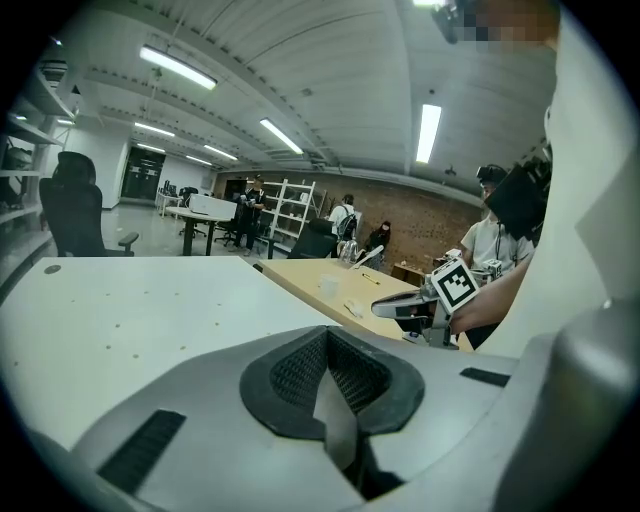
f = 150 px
what depth is point (x=357, y=209) at
=> Approximately 3.60 m
what depth is point (x=305, y=257) at
=> Approximately 1.21 m
what depth is point (x=329, y=189) at
=> Approximately 3.91 m
what depth is point (x=279, y=116) at
=> Approximately 2.23 m
what depth is point (x=243, y=129) at
=> Approximately 2.86 m
what depth is point (x=239, y=189) at
=> Approximately 3.74 m
Judge whether point (x=305, y=160) lies more than 8.3 m away from the camera.
=> No
